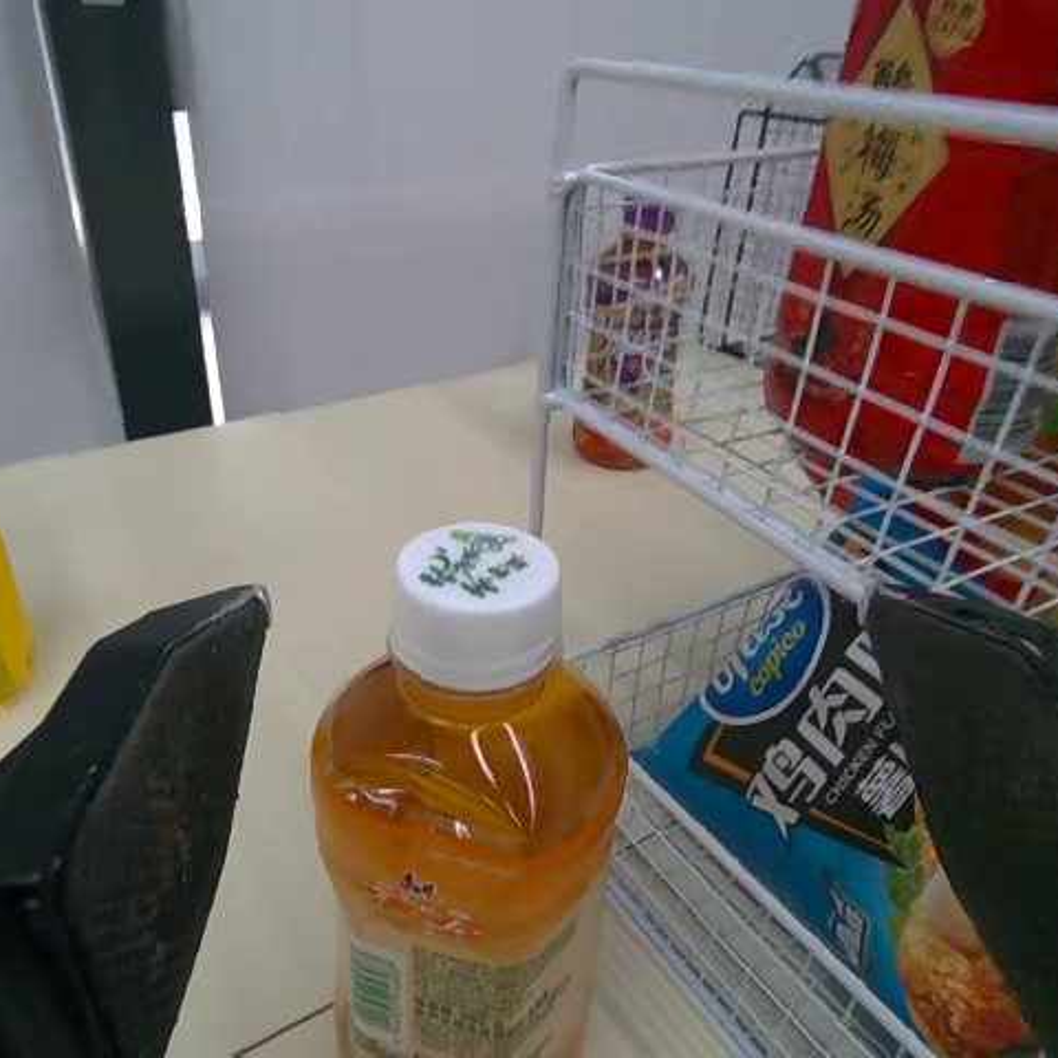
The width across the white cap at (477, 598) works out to 0.03 m.
